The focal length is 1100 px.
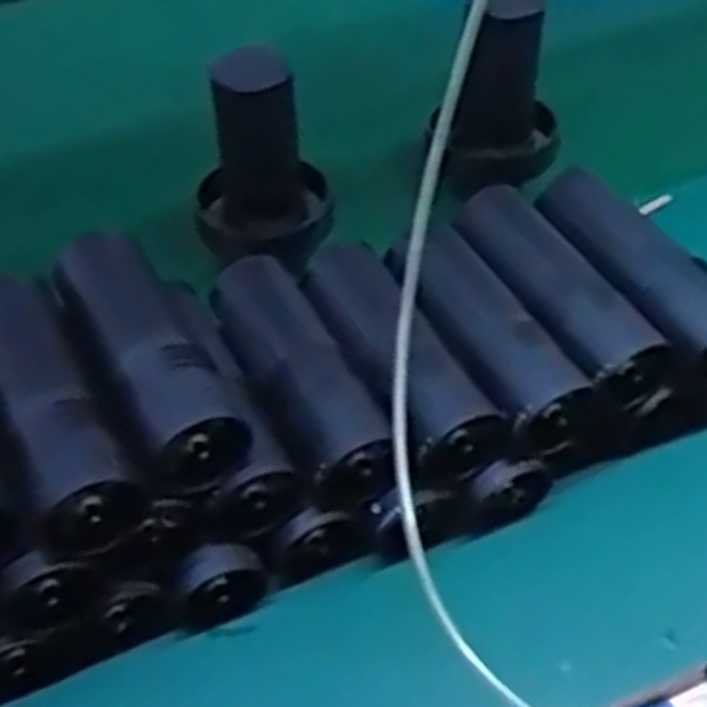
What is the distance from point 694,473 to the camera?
2.303 feet

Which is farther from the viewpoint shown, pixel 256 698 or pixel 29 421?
pixel 256 698

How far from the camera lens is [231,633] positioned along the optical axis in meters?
0.620

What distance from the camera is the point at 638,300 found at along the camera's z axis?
26.21 inches

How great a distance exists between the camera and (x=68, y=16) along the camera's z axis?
108.8 centimetres

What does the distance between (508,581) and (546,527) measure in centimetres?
4.7

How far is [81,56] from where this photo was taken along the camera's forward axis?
3.697 ft

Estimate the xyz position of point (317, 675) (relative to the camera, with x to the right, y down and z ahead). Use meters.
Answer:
(-0.020, 0.179, 0.607)

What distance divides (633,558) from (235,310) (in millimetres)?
282

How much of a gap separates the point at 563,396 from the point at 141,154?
1.772ft

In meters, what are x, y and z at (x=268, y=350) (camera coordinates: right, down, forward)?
(-0.050, -0.002, 0.644)

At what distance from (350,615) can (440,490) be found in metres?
0.088

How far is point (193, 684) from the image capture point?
605 mm

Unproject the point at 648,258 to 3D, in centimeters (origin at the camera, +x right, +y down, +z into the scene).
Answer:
(17.7, -5.7, 67.3)

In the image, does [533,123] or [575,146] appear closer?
[533,123]

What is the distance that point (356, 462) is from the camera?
59.8cm

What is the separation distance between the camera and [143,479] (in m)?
0.536

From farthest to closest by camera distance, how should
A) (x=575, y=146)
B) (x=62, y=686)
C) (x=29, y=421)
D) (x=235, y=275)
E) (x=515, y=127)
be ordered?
(x=575, y=146) > (x=515, y=127) > (x=235, y=275) > (x=62, y=686) > (x=29, y=421)

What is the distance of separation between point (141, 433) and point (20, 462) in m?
0.059

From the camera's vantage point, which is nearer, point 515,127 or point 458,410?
point 458,410

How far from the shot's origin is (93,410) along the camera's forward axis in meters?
0.546

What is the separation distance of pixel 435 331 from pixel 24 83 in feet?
2.180

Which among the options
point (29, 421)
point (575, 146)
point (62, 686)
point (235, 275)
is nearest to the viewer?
point (29, 421)
